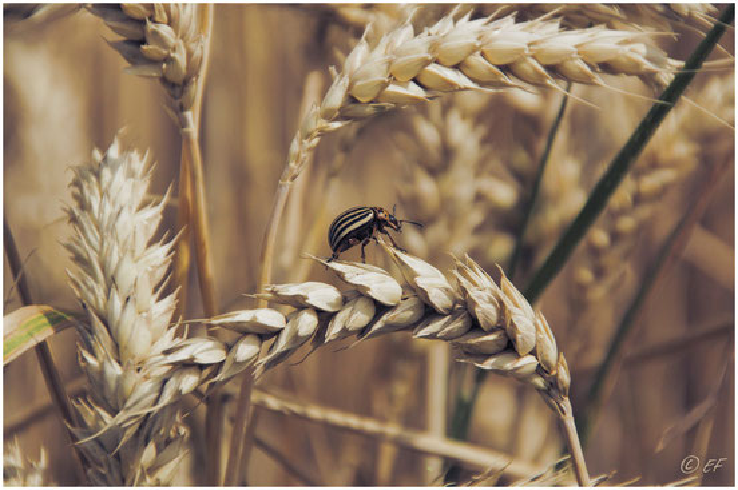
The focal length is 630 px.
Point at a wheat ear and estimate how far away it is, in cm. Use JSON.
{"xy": [403, 307], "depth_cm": 10.9}
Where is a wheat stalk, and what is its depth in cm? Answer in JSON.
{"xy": [457, 72], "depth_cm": 12.0}
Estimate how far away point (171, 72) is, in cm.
12.1
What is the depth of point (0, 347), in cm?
11.5
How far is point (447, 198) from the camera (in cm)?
16.6
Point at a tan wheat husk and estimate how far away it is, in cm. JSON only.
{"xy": [125, 325], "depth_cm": 11.2}
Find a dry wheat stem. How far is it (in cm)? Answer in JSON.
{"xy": [182, 80], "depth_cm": 12.3}
